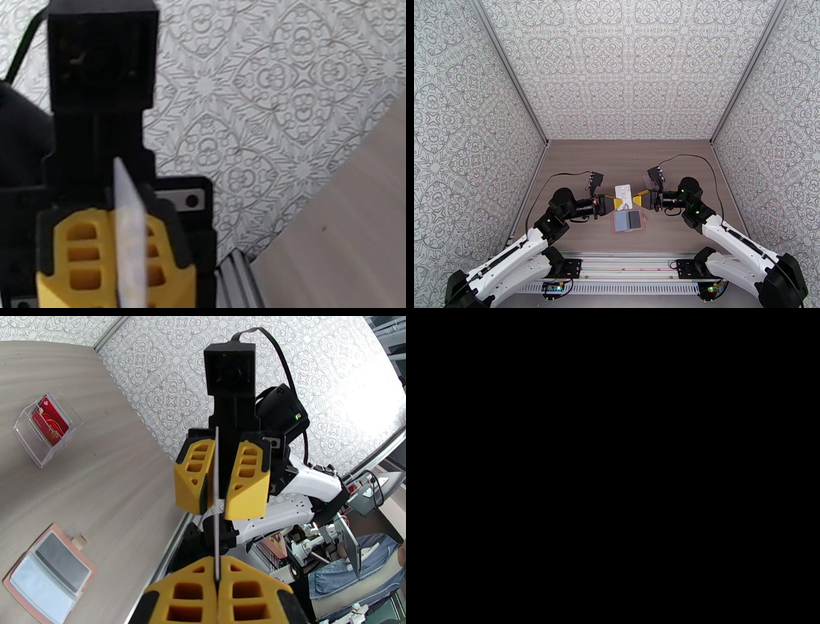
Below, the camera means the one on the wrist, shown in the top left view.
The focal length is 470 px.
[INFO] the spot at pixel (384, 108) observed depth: 75.0 centimeters.
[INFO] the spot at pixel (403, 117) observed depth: 62.2 centimeters.
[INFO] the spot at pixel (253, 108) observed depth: 73.0 centimeters.
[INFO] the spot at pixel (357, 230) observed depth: 55.0 centimeters.
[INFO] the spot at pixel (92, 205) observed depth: 18.9 centimeters.
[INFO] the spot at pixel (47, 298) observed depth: 13.3 centimeters.
